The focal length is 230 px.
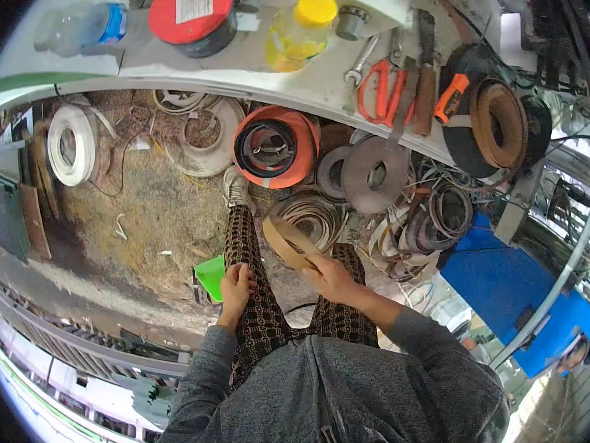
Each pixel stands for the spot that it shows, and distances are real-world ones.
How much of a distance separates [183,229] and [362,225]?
0.835m

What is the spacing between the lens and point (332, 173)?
820 millimetres

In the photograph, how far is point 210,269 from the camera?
38.51 inches

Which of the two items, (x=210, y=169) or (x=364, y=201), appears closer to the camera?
(x=210, y=169)

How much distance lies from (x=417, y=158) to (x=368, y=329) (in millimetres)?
803

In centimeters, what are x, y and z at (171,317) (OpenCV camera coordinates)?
(-76.6, 58.7, 116.2)

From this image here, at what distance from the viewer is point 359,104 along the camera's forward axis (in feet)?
0.992

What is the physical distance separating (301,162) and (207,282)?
676 mm

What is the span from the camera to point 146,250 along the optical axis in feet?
2.988

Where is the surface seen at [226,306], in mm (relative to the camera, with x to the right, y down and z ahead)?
(-140, 171, 425)

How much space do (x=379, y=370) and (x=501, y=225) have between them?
2.143 ft

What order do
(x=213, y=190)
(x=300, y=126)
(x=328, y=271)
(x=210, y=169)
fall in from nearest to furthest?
1. (x=328, y=271)
2. (x=300, y=126)
3. (x=210, y=169)
4. (x=213, y=190)

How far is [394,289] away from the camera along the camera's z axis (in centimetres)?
131.6

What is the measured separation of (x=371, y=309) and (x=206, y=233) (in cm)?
77.5

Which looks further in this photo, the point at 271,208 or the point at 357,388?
the point at 271,208

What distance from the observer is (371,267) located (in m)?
1.202

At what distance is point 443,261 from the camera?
1025 millimetres

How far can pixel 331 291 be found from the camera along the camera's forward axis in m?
0.382

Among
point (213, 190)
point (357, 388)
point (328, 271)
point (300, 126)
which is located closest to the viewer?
point (357, 388)

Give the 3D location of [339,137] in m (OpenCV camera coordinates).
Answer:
(0.160, -0.307, 0.778)

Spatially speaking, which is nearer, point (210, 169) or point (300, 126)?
point (300, 126)

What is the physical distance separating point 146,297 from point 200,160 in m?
0.873

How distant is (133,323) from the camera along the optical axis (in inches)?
43.54
